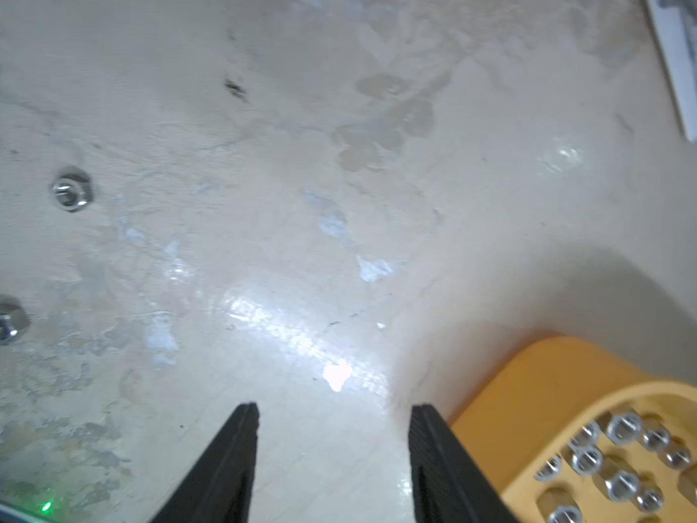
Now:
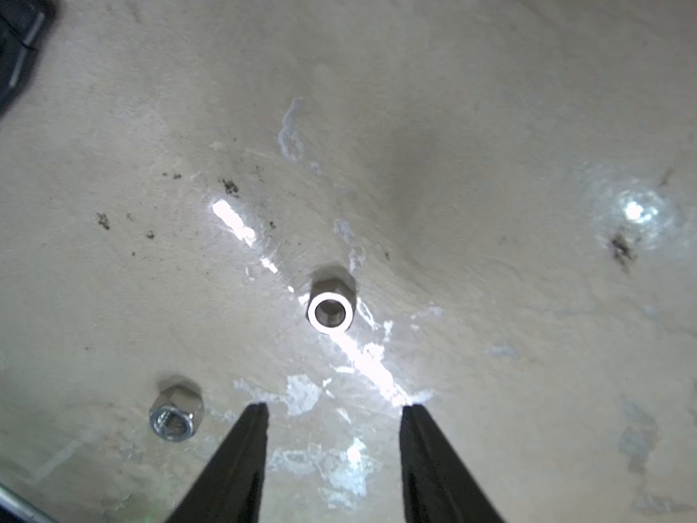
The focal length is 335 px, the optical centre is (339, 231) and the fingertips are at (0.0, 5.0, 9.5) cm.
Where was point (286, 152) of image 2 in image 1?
[2, 99]
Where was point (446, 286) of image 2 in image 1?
[144, 153]
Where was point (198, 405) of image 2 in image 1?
[20, 314]
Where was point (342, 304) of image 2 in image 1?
[83, 191]
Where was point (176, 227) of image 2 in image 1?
out of view
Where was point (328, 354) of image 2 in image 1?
[93, 234]
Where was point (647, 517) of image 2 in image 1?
[380, 283]
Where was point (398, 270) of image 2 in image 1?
[109, 154]
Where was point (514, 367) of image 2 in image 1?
[220, 197]
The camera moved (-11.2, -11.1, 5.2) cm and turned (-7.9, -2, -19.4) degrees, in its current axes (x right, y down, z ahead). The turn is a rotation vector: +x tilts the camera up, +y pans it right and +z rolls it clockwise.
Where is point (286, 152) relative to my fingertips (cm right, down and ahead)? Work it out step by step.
Same point in image 1: (2, 99)
Lens distortion: small
Corrected for the turn = (2, 99) rotated by (7.9, 2, 19.4) degrees = (69, -64)
Disparity in x = 69 - 286 = -217 px
Pixels from centre = 69 - 339 = -270 px
Depth = (focal length * move right - pixels from centre * move ahead) / disparity = (335 * (-11.2) - (-270) * 5.2) / (-217) = (-3752 - (-1404)) / (-217) = -2348 / (-217) = 10.8 cm
Right of the camera = (x - centre x) * depth / focal length = (286 - 339) * 10.8 / 335 = -1.7 cm
Down from the camera = (y - centre y) * depth / focal length = (152 - 231) * 10.8 / 335 = -2.5 cm
From the fingertips = (right, down, depth) - fingertips = (-1.7, -2.5, 10.8) - (0.0, 5.0, 9.5) = (-1.7, -7.5, 1.3) cm
Is that point where the fingertips would close? no
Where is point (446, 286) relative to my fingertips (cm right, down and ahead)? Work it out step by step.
Same point in image 1: (144, 153)
Lens distortion: small
Corrected for the turn = (144, 153) rotated by (7.9, 2, 19.4) degrees = (195, 43)
Disparity in x = 195 - 446 = -251 px
Pixels from centre = 195 - 339 = -144 px
Depth = (focal length * move right - pixels from centre * move ahead) / disparity = (335 * (-11.2) - (-144) * 5.2) / (-251) = (-3752 - (-748.8)) / (-251) = -3003.2 / (-251) = 12.0 cm
Right of the camera ≈ 3.9 cm
Down from the camera ≈ 1.8 cm
From the fingertips = (right, down, depth) - fingertips = (3.9, 1.8, 12.0) - (0.0, 5.0, 9.5) = (3.9, -3.2, 2.5) cm
Is that point where the fingertips would close? no
